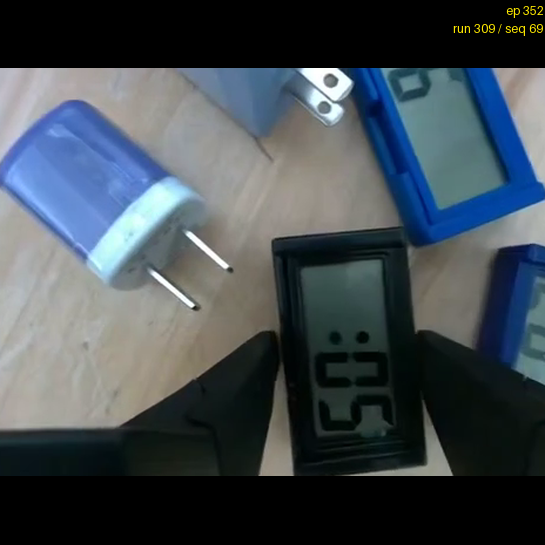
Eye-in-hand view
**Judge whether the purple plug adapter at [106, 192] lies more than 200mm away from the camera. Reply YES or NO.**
NO

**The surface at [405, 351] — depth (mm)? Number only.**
92

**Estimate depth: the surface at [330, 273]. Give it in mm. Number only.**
94

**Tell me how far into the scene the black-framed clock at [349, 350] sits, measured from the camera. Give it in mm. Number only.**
93

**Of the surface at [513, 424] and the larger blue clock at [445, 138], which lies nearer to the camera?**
surface at [513, 424]

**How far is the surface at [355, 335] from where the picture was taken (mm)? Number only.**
93

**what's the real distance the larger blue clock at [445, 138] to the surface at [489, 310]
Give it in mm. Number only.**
51

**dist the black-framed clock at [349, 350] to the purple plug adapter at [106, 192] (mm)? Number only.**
64

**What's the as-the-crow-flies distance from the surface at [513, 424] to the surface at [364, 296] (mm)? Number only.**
43

